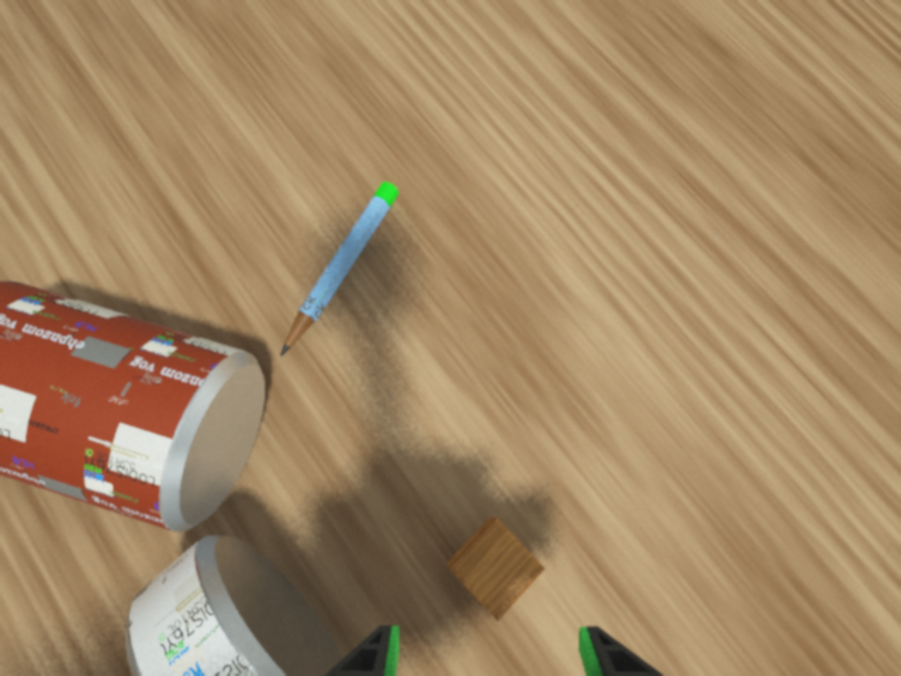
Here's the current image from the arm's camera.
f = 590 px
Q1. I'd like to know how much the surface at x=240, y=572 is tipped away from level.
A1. About 90 degrees

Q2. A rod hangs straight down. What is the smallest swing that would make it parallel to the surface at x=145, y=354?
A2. About 55 degrees

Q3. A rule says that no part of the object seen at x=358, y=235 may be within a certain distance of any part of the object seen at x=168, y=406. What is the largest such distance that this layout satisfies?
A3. About 1.8 centimetres

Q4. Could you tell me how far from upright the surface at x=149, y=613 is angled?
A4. About 46 degrees

